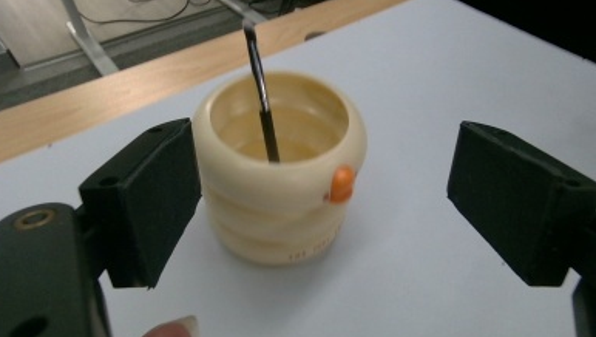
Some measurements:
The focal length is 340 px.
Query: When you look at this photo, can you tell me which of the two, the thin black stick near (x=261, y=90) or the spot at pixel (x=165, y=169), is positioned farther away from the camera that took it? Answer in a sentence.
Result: Between the spot at pixel (x=165, y=169) and the thin black stick near (x=261, y=90), the one that lies farther from the camera is the thin black stick near (x=261, y=90).
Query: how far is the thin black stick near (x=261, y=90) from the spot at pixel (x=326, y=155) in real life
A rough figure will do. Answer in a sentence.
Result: As the crow flies, the spot at pixel (x=326, y=155) to the thin black stick near (x=261, y=90) is 6 cm.
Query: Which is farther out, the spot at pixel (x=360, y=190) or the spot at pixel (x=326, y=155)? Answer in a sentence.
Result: From the camera's viewpoint, the farther of the spot at pixel (x=360, y=190) and the spot at pixel (x=326, y=155) is the spot at pixel (x=360, y=190).
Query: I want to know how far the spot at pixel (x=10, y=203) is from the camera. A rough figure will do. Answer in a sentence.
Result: The spot at pixel (x=10, y=203) has a depth from the camera of 25 cm.
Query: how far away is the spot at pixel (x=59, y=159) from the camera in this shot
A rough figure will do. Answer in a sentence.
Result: The z-distance from the camera to the spot at pixel (x=59, y=159) is 28 cm.
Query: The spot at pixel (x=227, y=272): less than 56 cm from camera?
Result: Yes.
